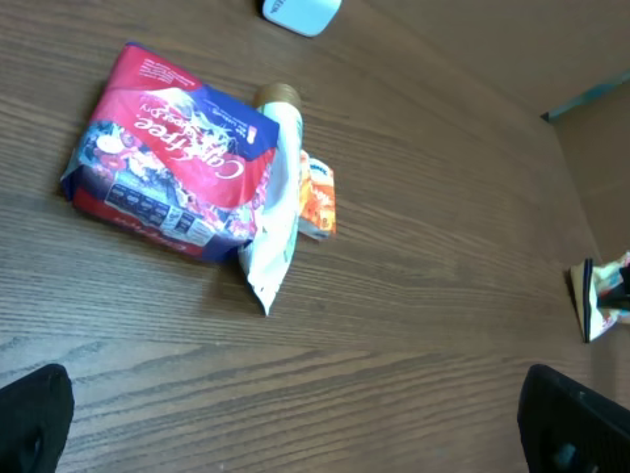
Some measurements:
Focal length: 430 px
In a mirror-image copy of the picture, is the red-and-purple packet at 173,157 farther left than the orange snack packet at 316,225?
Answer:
no
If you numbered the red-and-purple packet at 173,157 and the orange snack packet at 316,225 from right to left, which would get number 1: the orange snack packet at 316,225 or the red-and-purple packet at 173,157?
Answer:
the orange snack packet
